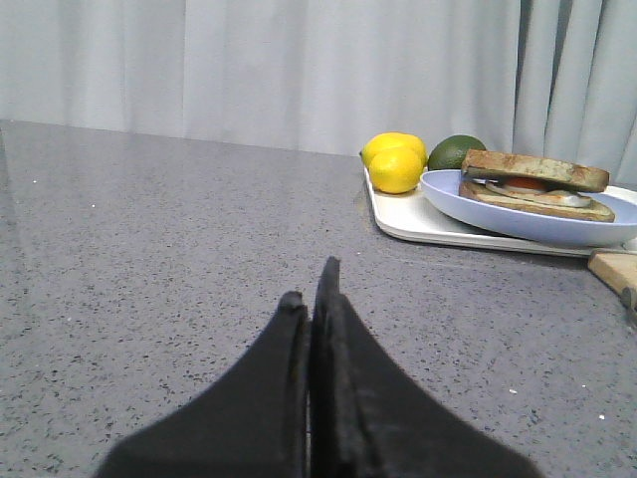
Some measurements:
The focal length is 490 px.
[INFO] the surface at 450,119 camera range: 77.3 centimetres
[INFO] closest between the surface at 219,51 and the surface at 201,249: the surface at 201,249
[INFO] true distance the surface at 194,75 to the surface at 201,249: 43.4 centimetres
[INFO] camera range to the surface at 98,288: 32.2 centimetres
